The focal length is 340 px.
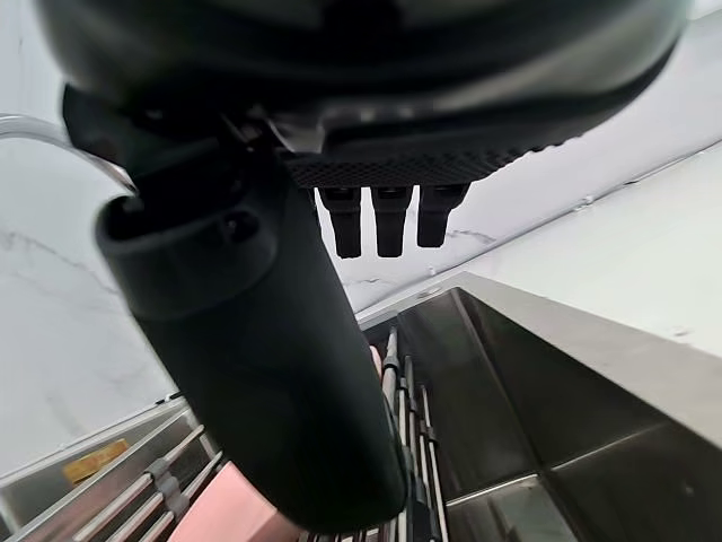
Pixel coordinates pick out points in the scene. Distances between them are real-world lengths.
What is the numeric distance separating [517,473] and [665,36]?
340mm

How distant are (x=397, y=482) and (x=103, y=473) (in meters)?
0.334

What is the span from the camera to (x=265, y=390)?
55 millimetres

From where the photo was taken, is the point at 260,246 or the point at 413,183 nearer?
the point at 260,246

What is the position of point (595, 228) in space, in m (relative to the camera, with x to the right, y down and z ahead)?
(0.265, -0.057, 0.392)

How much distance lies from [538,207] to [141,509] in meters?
0.515

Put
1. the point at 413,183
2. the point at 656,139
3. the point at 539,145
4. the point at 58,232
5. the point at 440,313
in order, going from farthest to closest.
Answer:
the point at 58,232
the point at 656,139
the point at 440,313
the point at 413,183
the point at 539,145

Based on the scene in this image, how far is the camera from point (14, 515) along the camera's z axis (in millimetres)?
440

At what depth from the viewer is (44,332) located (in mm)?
534

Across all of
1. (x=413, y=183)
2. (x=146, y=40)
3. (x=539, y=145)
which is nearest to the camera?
(x=146, y=40)

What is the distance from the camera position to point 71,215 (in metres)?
0.506

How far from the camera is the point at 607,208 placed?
0.417 meters

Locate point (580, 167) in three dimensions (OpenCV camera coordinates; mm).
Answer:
(277, -143, 438)

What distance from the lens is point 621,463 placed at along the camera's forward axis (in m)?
0.107

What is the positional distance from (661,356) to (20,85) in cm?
75.4

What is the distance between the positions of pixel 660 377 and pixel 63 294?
697 millimetres

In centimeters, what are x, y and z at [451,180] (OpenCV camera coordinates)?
(2.0, -2.3, 7.9)

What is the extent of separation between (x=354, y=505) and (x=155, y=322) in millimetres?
52

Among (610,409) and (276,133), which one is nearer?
(276,133)

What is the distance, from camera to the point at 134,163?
4.7 cm

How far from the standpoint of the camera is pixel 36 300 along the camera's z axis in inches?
20.81

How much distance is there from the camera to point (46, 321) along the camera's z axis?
531 millimetres

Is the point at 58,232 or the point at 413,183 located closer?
the point at 413,183
